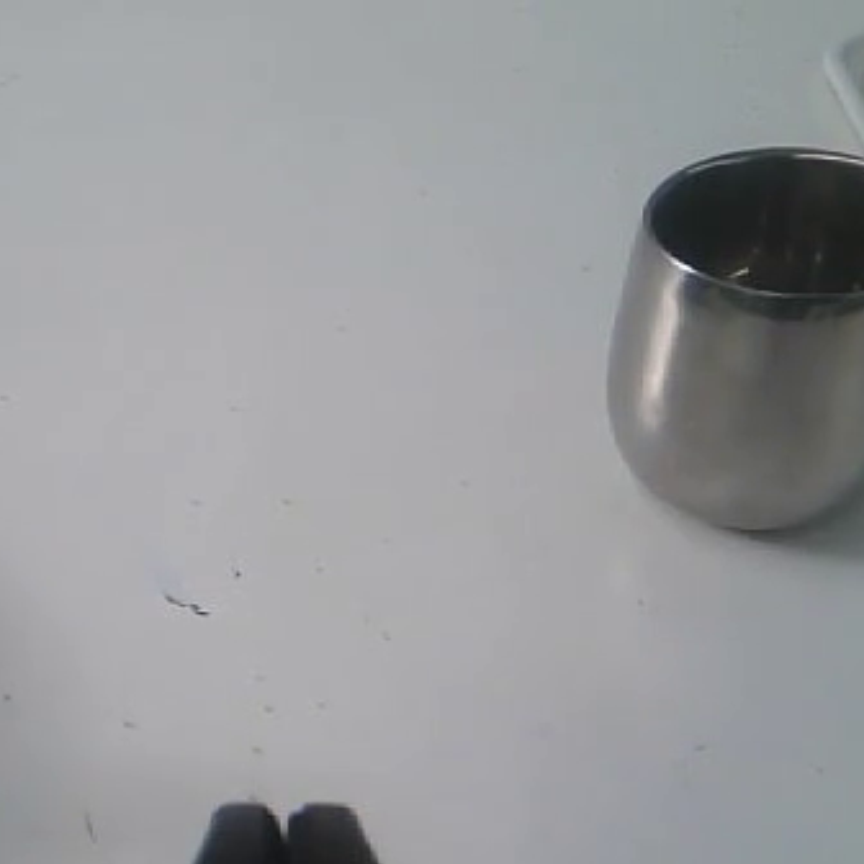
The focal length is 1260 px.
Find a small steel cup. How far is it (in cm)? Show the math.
Pixel: (795, 263)
Endpoints: (730, 528), (818, 152)
Apparent span = sqrt((818 - 730)^2 + (528 - 152)^2) = 386 px
Real span: about 9.5 cm
Distance from the camera = focal length * real span / apparent span = 1260 * 9.5 / 386 = 31.0 cm
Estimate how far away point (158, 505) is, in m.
0.357
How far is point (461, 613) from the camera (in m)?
0.317
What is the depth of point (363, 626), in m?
0.317
